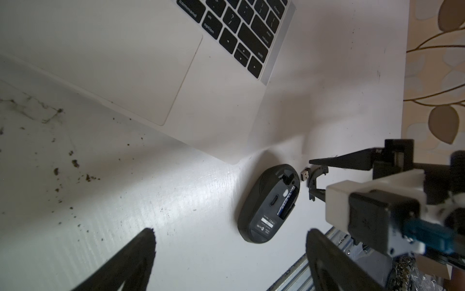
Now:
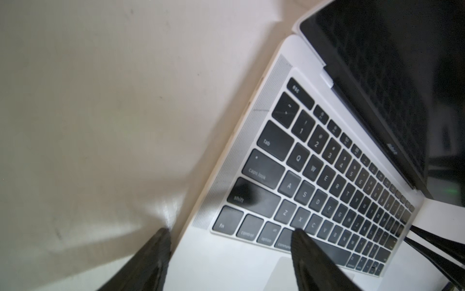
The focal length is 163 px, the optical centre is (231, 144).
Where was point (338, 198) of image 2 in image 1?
out of view
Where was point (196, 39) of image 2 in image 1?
out of view
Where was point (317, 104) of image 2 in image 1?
out of view
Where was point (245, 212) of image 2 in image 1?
out of view
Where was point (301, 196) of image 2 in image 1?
out of view
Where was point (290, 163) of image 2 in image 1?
out of view
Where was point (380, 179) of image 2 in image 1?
out of view
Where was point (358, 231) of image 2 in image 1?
out of view
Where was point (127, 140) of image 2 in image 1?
out of view
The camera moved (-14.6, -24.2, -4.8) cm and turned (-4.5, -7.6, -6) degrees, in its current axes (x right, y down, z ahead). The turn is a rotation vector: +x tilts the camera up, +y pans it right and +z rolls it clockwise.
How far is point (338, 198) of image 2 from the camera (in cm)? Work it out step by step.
In image 1: out of view, so can't triangulate
Depth ≈ 14.7 cm
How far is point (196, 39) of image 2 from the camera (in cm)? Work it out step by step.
In image 1: out of view, so can't triangulate
Depth ≈ 8.0 cm
